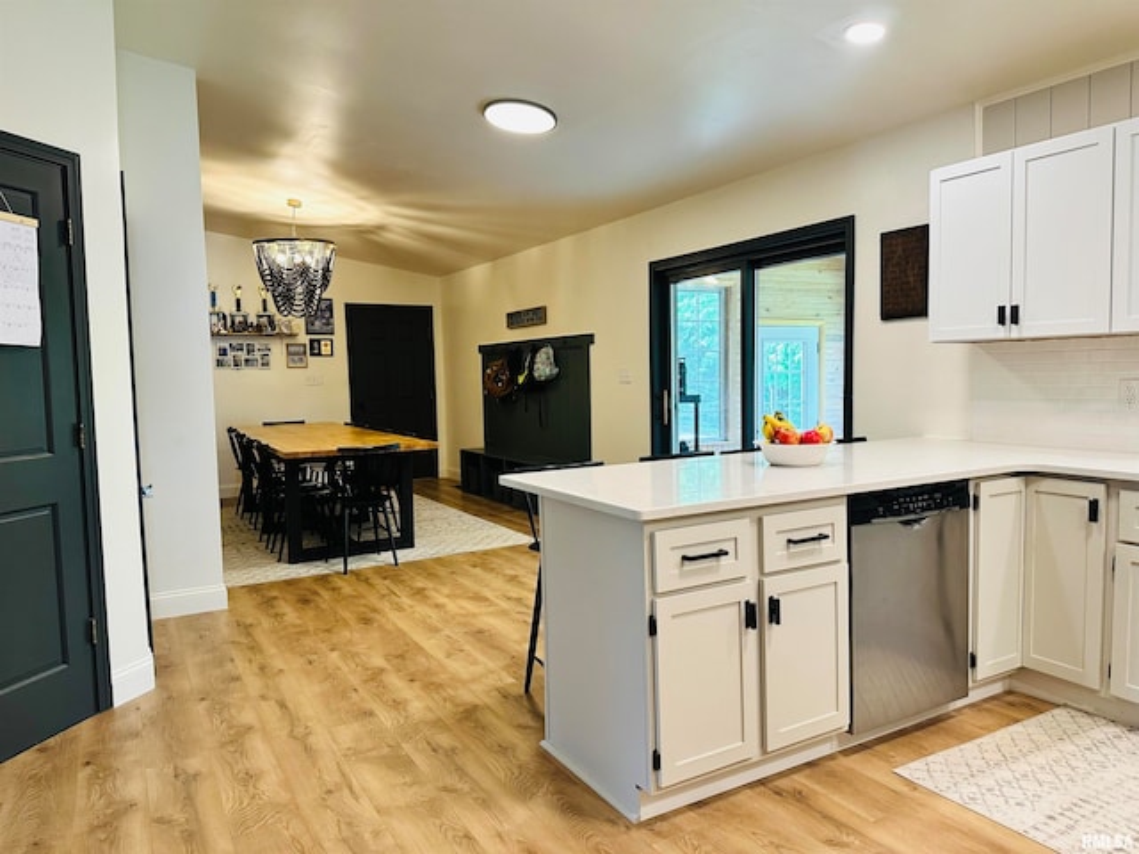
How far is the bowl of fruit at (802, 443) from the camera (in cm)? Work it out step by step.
Edge pixels: (761, 439), (835, 439)
Physical size ≈ 27.1 cm
Size in the image = 835 - 761 = 74 px
Focal length ≈ 730 px
Distance = focal length · physical size / size in the image = 730 · 27.1 / 74 = 267.3 cm
